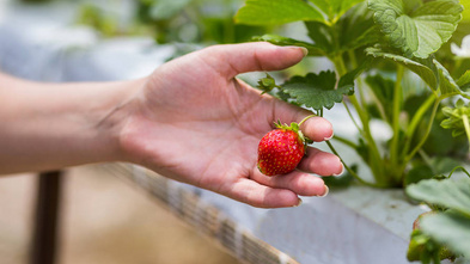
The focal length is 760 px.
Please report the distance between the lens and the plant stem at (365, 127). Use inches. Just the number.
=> 23.2
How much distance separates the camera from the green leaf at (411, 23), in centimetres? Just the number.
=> 51.1
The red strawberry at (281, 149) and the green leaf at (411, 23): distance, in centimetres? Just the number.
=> 12.4
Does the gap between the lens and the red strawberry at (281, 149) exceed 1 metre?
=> no
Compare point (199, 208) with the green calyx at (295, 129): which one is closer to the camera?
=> green calyx at (295, 129)
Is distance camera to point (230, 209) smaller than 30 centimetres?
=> no
